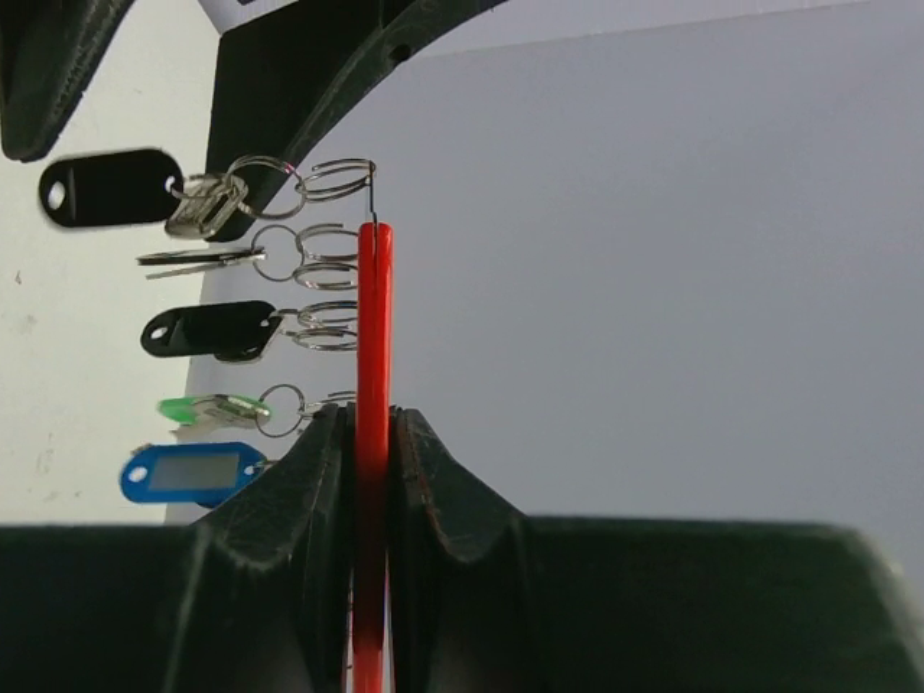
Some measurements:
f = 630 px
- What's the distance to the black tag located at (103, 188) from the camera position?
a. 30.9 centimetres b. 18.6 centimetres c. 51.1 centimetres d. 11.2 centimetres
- b.
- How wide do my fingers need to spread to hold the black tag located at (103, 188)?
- 2.1 centimetres
